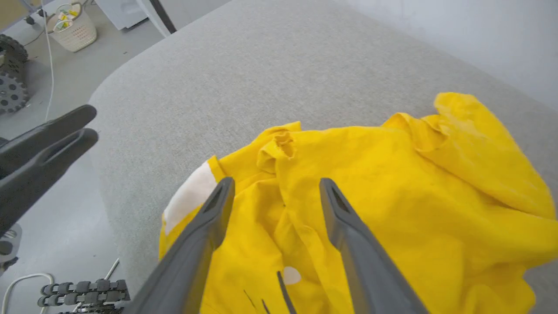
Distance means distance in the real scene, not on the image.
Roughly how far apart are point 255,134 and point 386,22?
0.42 metres

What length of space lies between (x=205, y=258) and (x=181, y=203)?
127mm

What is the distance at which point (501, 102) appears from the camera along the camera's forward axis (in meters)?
0.23

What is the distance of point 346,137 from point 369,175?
3.4cm

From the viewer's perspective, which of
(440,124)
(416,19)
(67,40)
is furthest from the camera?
(67,40)

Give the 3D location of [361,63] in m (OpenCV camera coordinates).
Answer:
(0.111, -0.122, 0.285)

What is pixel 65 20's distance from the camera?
1633 millimetres

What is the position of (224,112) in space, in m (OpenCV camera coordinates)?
(-0.066, -0.054, 0.271)

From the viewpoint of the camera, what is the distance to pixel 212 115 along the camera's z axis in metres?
0.27

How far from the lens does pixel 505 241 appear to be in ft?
0.41

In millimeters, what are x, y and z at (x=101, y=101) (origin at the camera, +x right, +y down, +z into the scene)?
(-313, -97, 374)

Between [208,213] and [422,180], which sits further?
[422,180]

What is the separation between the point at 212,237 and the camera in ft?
0.26

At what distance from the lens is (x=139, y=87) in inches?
13.84

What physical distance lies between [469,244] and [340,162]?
0.10 meters

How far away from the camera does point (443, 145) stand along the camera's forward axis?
157mm

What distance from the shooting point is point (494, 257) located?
128 millimetres

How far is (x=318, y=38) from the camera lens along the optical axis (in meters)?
0.33

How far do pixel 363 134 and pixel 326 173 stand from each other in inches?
1.69

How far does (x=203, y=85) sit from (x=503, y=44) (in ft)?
1.50

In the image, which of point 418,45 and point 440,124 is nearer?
point 440,124

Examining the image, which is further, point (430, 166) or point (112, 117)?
point (112, 117)

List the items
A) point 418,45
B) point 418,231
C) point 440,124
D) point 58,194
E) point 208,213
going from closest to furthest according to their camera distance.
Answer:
point 208,213 < point 418,231 < point 440,124 < point 418,45 < point 58,194
